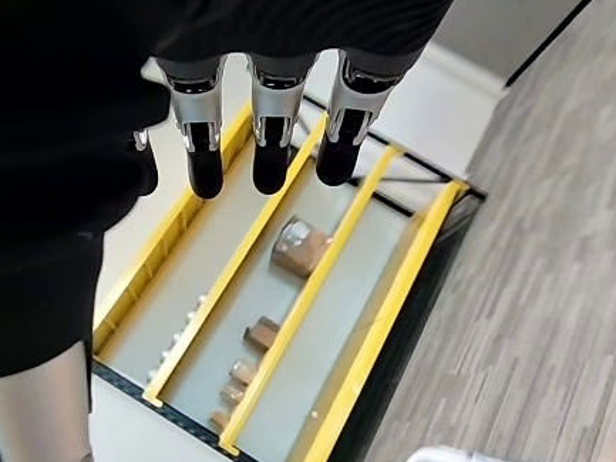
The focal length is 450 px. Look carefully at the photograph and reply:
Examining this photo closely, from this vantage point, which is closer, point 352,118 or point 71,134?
point 71,134

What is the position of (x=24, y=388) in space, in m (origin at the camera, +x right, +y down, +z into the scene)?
(-0.039, 0.022, 0.056)

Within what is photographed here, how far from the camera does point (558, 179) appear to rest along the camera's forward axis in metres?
1.442

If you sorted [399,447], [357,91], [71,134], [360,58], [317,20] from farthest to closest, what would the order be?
1. [399,447]
2. [357,91]
3. [360,58]
4. [317,20]
5. [71,134]

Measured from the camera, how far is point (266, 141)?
0.173 m

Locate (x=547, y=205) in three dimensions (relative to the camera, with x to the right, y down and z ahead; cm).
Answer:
(68.1, -6.8, 140.7)

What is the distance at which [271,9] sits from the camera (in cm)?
7.6

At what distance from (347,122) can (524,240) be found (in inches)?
55.06

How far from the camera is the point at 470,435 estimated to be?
1084 millimetres

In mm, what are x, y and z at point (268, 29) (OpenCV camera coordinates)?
(-7, -35, 81)

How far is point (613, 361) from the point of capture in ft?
2.813

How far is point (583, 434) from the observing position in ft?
2.686

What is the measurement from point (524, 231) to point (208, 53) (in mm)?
1510

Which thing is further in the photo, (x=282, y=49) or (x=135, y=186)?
(x=282, y=49)

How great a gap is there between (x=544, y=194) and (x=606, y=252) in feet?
1.447

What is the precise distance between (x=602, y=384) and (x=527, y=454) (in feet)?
0.633

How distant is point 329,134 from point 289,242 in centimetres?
157.5

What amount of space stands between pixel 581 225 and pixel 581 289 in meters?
0.213

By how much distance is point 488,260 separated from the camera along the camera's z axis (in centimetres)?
154.1

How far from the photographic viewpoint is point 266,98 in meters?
0.148

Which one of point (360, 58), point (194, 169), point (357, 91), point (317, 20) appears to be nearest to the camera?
point (317, 20)

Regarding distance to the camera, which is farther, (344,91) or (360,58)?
(344,91)

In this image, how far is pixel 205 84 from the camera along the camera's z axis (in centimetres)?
13.3
